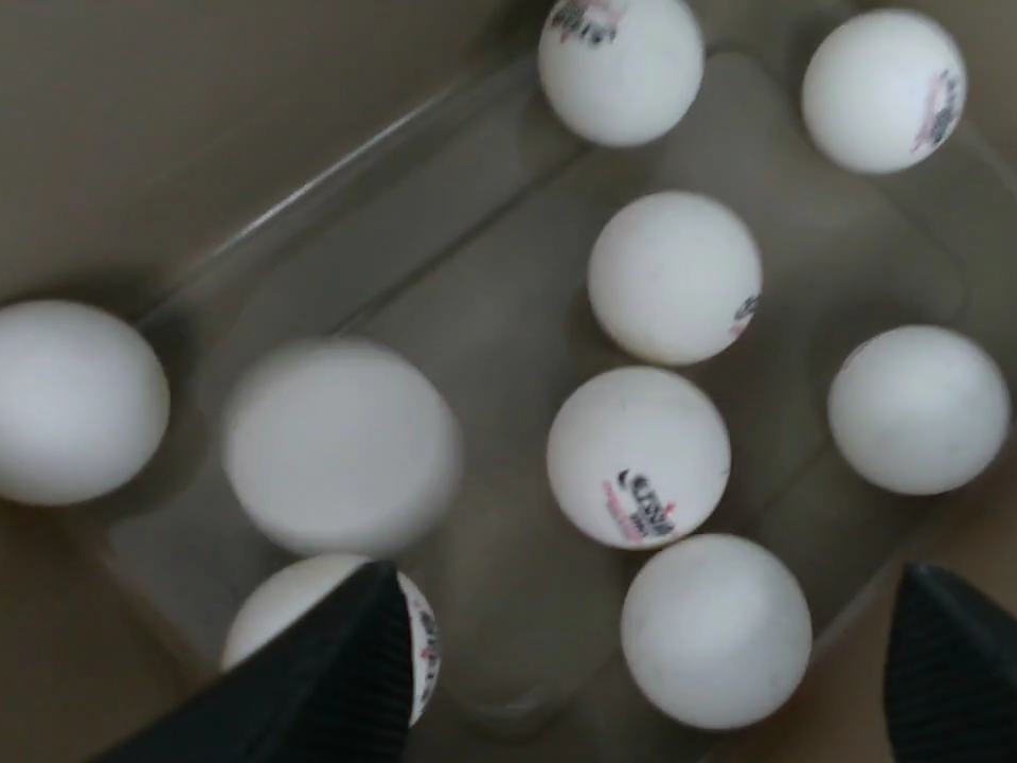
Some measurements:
Would the ball at [917, 409] make it through a 100 millimeters-wide passage? Yes or no?

Yes.

Depth of the ball at [917, 409] from the viewer (mm)?

214 millimeters.

